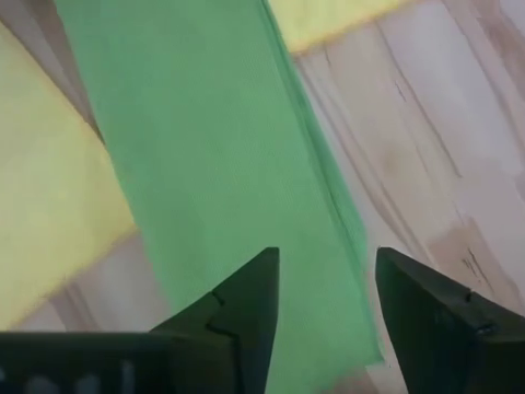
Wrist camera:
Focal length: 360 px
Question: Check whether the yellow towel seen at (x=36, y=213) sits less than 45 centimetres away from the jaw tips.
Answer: yes

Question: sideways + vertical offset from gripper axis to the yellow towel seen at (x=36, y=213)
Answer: left 19.7 centimetres / down 4.3 centimetres

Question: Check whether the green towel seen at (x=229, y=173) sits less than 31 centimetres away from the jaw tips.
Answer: yes

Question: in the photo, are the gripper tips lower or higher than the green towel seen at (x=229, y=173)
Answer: lower

